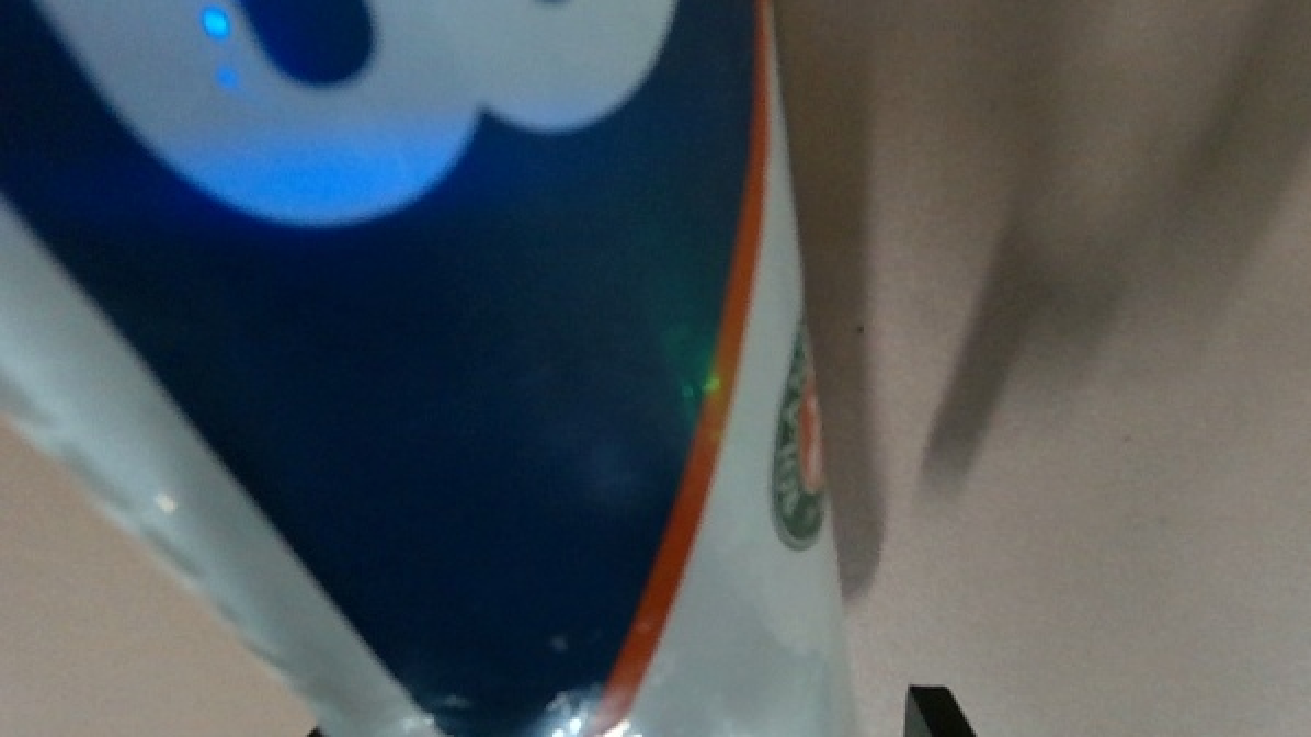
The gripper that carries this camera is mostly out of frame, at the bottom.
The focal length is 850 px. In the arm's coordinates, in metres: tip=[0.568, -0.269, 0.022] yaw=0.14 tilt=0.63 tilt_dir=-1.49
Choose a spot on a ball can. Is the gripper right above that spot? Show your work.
Ball can: at (503, 380)
Spot straight below the gripper: (666, 597)
Gap right in the image ≈ -0.003 m
Gap up in the image ≈ 0.112 m
Image right, in the arm's axes = (cos(yaw), sin(yaw)) = (cos(0.14), sin(0.14)) = (0.990, 0.140)
Image up, in the arm's axes = (-sin(yaw), cos(yaw)) = (-0.140, 0.990)
Move = gap right · image right + gap up · image up = -0.003 · (0.990, 0.140) + 0.112 · (-0.140, 0.990) = (-0.019, 0.110) m
Target = tip + move = (0.568, -0.269) + (-0.019, 0.110) = (0.549, -0.159) m
Distance to move = √((-0.019)² + 0.110²) = 0.112 m
Lined up (within 0.02 m)? 0.112 ≥ 0.02, so no
